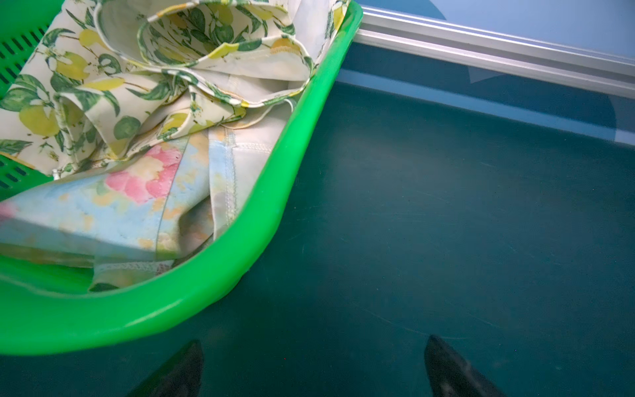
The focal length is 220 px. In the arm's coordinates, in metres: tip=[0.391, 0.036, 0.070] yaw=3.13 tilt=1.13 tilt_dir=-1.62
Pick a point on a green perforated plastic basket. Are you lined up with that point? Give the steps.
Green perforated plastic basket: pixel (56, 319)
Where the gripper would land if lowered vertically: (304, 360)
Gap right in the picture ~ -0.075 m
Gap up in the picture ~ -0.001 m
Picture right, in the arm's axes = (cos(yaw), sin(yaw)) = (cos(3.13), sin(3.13)) = (-1.000, 0.012)
Picture up, in the arm's axes = (-sin(yaw), cos(yaw)) = (-0.012, -1.000)
Move = gap right * picture right + gap up * picture up = -0.075 * (-1.000, 0.012) + (-0.001) * (-0.012, -1.000) = (0.075, 0.000) m
Goal = tip + move = (0.391, 0.036) + (0.075, 0.000) = (0.466, 0.036) m
Length of the move = sqrt(0.075**2 + 0.000**2) = 0.075 m
Lined up (within 0.02 m)? 0.075 >= 0.02, so no
